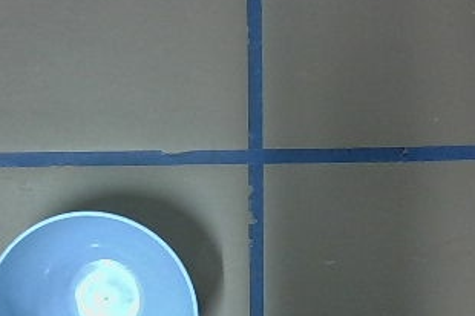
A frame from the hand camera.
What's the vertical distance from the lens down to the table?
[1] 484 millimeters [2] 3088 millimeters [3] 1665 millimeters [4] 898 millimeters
[1]
